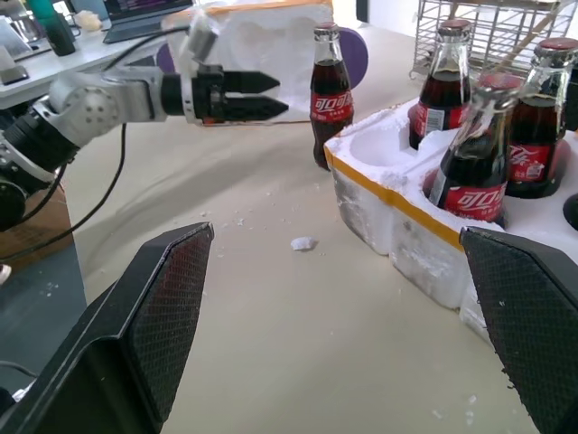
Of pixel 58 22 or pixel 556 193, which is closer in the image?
pixel 556 193

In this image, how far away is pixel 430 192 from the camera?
0.960 ft

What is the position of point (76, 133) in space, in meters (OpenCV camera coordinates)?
(-0.219, -0.088, 0.372)

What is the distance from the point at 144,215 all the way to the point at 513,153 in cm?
41.4

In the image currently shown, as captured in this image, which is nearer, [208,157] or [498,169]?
[498,169]

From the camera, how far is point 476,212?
259 mm

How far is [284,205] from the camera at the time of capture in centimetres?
44.5

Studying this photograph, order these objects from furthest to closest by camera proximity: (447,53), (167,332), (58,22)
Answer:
(58,22) > (447,53) > (167,332)

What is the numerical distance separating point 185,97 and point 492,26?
0.46m

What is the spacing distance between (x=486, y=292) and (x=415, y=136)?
30.5 cm

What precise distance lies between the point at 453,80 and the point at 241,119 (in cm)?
22.6

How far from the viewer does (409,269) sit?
32.0cm

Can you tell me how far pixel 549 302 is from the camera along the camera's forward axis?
66mm

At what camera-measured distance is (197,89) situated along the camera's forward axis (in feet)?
1.28

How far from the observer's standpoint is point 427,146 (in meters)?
0.33

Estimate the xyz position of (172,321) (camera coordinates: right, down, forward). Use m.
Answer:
(-0.022, 0.021, 0.071)

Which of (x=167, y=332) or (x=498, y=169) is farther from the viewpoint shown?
(x=498, y=169)

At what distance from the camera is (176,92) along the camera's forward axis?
1.281 feet

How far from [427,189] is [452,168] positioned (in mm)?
42

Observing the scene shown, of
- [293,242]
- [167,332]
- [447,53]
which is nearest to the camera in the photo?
[167,332]

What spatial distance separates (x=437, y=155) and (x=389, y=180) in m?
0.06

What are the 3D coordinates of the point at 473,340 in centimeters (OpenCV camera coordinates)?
(15.2, 9.9, 28.6)

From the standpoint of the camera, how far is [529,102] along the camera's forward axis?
0.884ft
